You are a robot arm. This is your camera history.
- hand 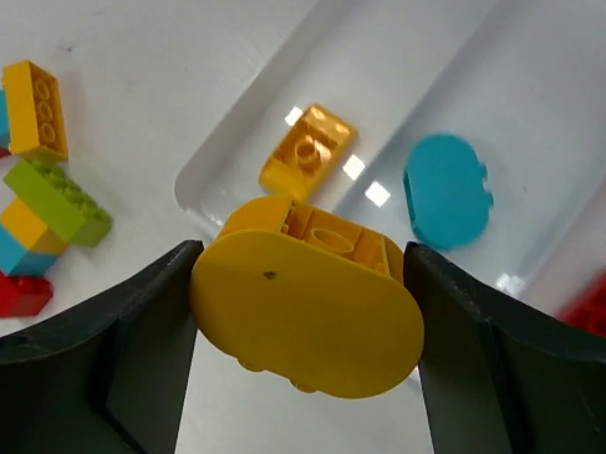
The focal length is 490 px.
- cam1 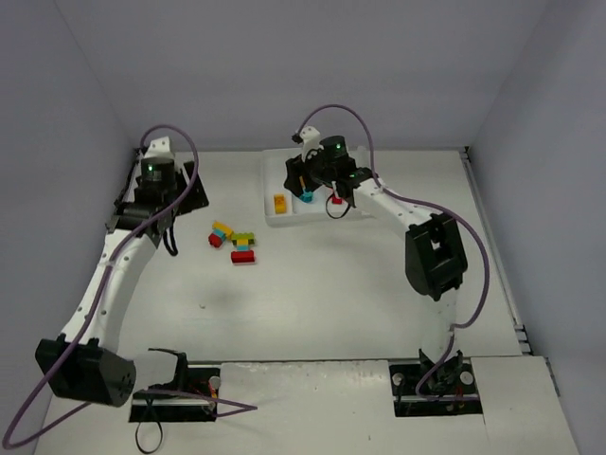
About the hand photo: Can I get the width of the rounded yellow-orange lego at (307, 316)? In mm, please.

About 59 millimeters across.

